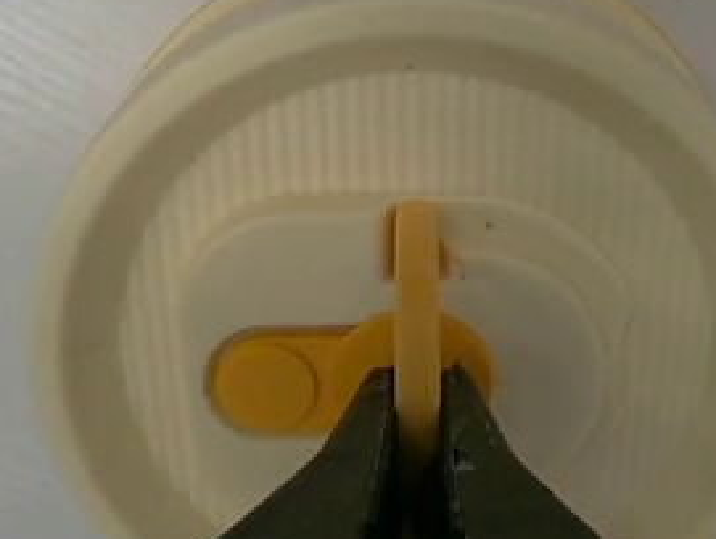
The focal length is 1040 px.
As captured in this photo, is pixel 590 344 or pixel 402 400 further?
pixel 590 344

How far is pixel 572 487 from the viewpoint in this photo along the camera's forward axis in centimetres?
16.3

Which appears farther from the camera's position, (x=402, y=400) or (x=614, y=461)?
(x=614, y=461)

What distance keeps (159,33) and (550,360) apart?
0.108 m

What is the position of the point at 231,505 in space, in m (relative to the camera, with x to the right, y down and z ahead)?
(-0.020, 0.038, 0.168)

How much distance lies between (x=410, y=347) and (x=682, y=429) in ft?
0.164

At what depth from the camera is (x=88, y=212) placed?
0.148m

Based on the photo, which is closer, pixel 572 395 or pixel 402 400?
pixel 402 400

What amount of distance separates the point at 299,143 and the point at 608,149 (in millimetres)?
44

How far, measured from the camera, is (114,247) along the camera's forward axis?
5.99 inches

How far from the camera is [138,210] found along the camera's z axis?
0.494 feet

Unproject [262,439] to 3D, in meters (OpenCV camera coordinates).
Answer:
(-0.014, 0.026, 0.162)

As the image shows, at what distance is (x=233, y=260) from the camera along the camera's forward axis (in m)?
0.150

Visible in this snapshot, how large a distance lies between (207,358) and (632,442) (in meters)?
0.067

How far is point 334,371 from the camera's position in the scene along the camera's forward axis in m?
0.151

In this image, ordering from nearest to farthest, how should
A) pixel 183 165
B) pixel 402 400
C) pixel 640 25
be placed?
pixel 402 400 < pixel 183 165 < pixel 640 25

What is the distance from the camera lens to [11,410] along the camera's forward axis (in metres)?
0.243

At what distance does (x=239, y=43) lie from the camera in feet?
0.457

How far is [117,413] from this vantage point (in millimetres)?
161

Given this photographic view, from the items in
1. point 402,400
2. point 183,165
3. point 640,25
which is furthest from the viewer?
point 640,25

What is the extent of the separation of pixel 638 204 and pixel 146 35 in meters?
0.111

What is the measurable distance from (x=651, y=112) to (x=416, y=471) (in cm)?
6.4

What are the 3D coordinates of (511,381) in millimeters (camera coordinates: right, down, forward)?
(23, 17, 156)
